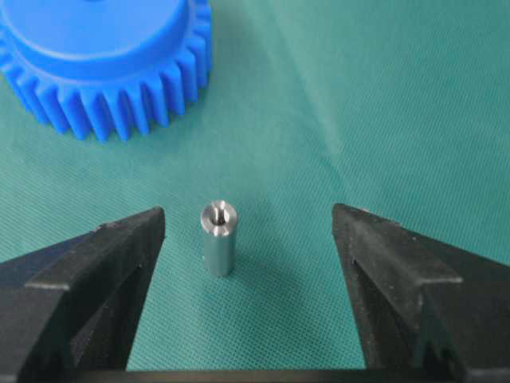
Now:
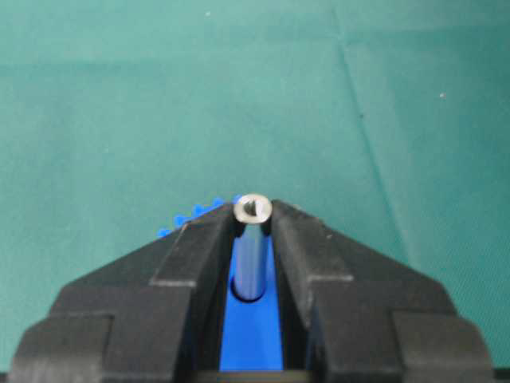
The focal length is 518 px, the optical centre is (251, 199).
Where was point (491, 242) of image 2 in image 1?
out of view
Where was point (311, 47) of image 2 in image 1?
out of view
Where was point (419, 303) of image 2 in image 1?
on the gripper
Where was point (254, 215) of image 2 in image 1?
moved
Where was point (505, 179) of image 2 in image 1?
out of view
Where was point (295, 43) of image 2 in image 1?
out of view
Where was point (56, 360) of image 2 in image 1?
out of view
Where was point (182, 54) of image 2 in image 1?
out of view
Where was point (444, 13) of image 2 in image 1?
out of view
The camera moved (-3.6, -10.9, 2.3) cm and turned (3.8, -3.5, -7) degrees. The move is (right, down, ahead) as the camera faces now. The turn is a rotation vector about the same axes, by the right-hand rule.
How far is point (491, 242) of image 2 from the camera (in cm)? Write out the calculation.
Same point in image 1: out of view, so can't triangulate
Depth ≈ 24.2 cm
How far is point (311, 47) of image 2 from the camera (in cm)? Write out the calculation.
Same point in image 1: out of view, so can't triangulate
Depth ≈ 29.7 cm
